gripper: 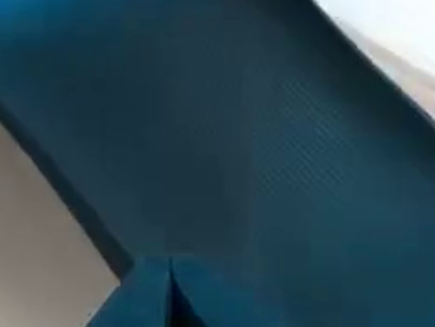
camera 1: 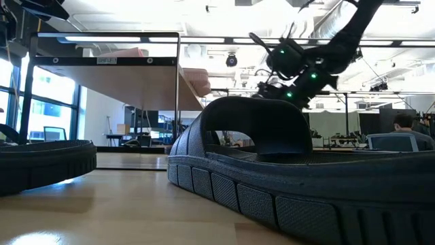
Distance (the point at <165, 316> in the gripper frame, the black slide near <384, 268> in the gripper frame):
9.5 cm
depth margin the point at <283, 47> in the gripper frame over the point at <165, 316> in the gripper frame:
11.2 cm
